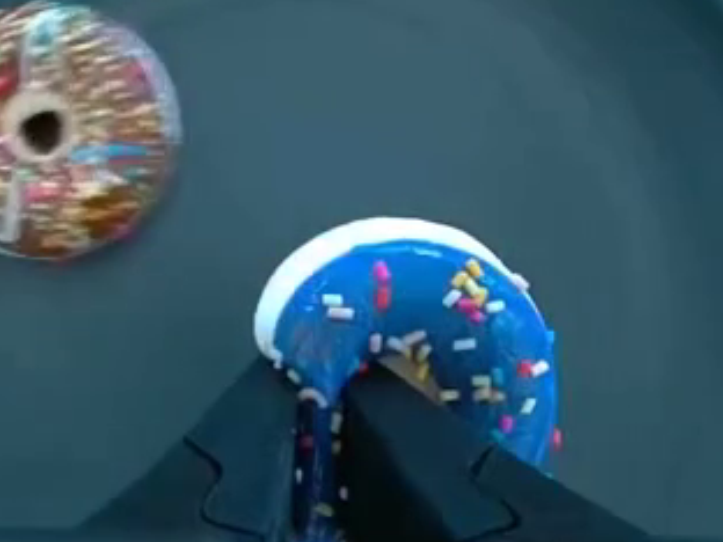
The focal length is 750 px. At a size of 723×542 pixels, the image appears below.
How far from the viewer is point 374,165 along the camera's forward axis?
0.532 ft

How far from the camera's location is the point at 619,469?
16.1 cm

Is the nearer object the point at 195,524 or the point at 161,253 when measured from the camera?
the point at 195,524

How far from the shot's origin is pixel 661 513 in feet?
0.52

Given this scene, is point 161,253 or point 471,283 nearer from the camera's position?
point 471,283

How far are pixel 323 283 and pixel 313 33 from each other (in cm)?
8.2

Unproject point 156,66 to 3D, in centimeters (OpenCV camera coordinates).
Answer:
(-3.8, -3.8, 13.4)

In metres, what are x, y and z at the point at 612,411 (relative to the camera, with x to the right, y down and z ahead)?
(0.050, 0.029, 0.165)

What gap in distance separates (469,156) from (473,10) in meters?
0.03

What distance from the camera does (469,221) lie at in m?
0.17

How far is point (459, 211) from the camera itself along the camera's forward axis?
165 mm

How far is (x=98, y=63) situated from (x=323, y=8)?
5.2 cm

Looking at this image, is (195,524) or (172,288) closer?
(195,524)

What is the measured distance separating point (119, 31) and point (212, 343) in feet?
0.21

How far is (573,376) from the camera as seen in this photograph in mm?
167

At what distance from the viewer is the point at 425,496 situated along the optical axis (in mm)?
66

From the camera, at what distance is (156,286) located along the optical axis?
14.7 centimetres

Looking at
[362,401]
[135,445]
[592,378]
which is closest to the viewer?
[362,401]

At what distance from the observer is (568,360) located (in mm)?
167

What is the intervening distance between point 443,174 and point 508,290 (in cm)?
6.7

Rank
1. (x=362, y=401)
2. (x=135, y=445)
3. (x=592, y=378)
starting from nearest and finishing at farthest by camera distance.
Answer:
(x=362, y=401)
(x=135, y=445)
(x=592, y=378)

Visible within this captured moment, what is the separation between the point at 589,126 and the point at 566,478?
7.4 centimetres

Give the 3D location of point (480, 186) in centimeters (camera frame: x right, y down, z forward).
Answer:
(2.5, -1.8, 16.7)
